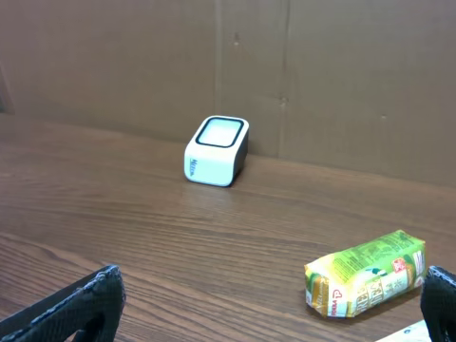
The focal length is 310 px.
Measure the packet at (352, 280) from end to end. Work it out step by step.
True span ~ 13.2 cm
Opposite edges: (306, 297), (424, 256)
Span in pixels = sqrt((424 - 306)**2 + (297 - 256)**2) = 125 px
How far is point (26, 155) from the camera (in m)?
0.605
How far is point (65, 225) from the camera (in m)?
0.409
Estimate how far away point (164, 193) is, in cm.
50.2
